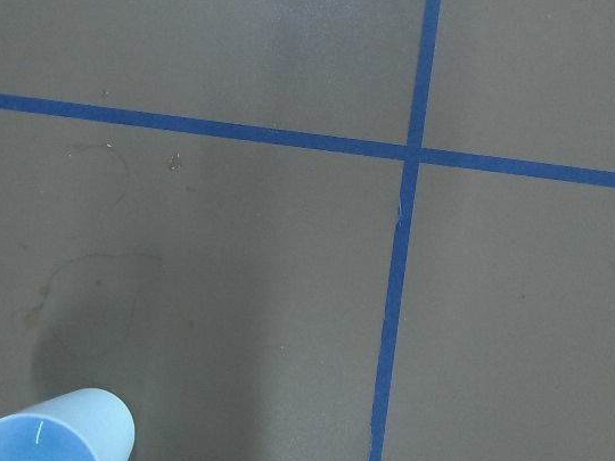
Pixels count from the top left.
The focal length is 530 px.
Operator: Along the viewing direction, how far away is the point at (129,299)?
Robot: Roughly 342 mm.
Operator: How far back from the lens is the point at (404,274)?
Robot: Roughly 345 mm.
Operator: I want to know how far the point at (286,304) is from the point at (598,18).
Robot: It's about 277 mm.
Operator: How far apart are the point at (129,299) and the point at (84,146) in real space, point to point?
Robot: Roughly 106 mm in a straight line.
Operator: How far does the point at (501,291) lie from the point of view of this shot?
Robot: About 346 mm from the camera.
